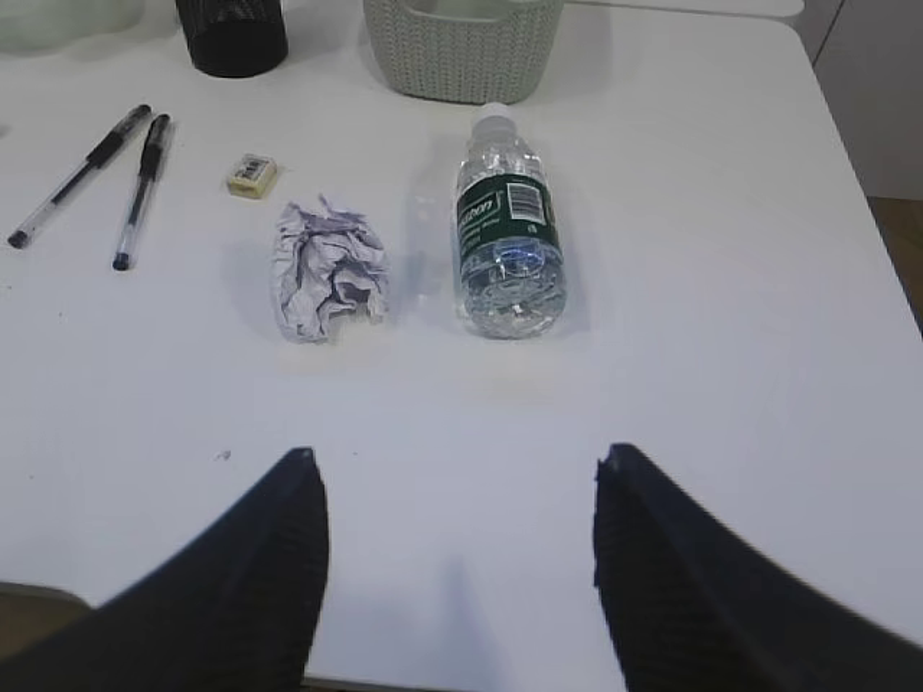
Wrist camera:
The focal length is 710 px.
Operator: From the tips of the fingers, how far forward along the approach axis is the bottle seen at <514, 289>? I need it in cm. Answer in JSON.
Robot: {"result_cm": 25.4}
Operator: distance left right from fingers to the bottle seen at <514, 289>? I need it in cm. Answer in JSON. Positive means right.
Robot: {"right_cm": 3.5}
